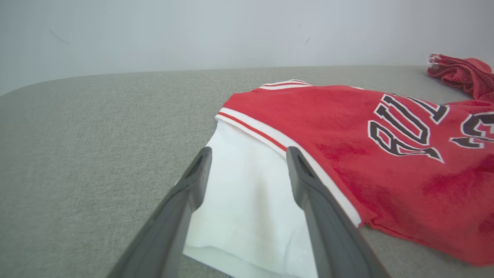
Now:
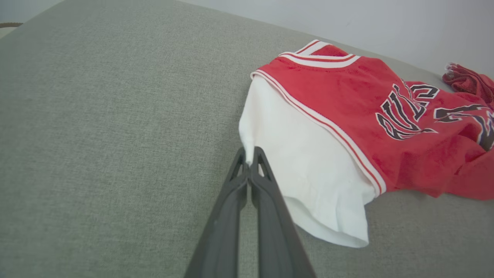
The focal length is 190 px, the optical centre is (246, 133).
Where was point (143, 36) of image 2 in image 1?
[44, 154]
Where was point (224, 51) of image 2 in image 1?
[156, 143]
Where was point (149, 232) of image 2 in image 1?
out of view
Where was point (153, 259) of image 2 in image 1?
out of view
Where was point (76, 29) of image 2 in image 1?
out of view
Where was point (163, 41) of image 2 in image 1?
[71, 154]
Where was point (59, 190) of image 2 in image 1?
out of view
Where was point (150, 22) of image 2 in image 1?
[59, 127]
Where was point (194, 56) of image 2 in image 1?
[111, 167]
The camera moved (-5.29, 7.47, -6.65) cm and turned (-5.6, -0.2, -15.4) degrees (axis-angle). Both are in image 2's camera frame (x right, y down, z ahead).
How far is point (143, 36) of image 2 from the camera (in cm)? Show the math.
Same point in image 1: (44, 154)
Lens distortion: too large to triangulate
Estimated depth ≈ 22.9 cm
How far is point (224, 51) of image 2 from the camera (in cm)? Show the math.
Same point in image 1: (156, 143)
Lens distortion: small
Corrected for the turn = (156, 143) rotated by (5.6, 0.2, 15.4) degrees = (159, 100)
Parallax in x = 159 − 224 = -65 px
Pixels from centre = 159 − 246 = -87 px
Depth = (focal length × move right − pixels from centre × move ahead) ÷ parallax = (190 × (-5.29) − (-87) × (-6.65)) ÷ (-65) = (-1005.1 − 578.55) ÷ (-65) = -1583.65 ÷ (-65) = 24.4 cm
